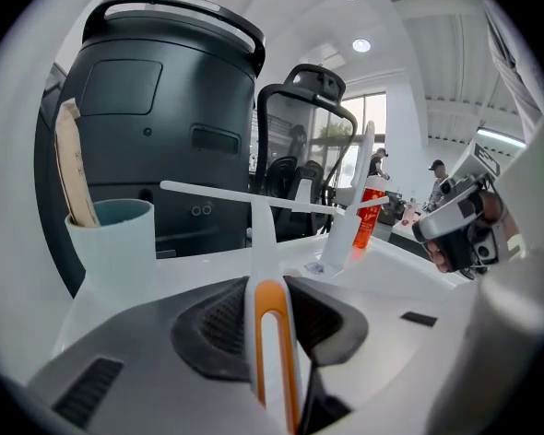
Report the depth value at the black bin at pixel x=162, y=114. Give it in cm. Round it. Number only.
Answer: 18
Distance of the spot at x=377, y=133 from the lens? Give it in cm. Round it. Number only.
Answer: 357
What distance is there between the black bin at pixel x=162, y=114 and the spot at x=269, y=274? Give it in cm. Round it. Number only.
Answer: 32
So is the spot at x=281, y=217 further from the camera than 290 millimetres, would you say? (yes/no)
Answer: Yes
